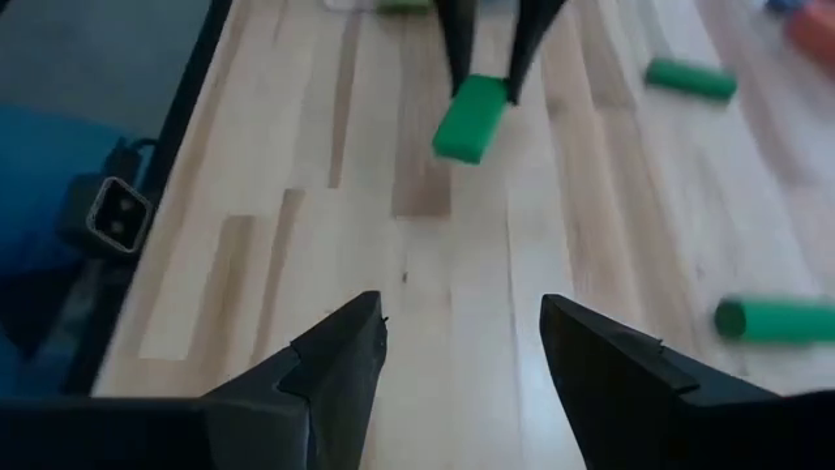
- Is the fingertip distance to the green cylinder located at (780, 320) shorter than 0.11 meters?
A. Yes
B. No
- B
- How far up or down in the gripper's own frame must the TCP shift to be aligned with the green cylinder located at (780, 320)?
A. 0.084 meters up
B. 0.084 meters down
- B
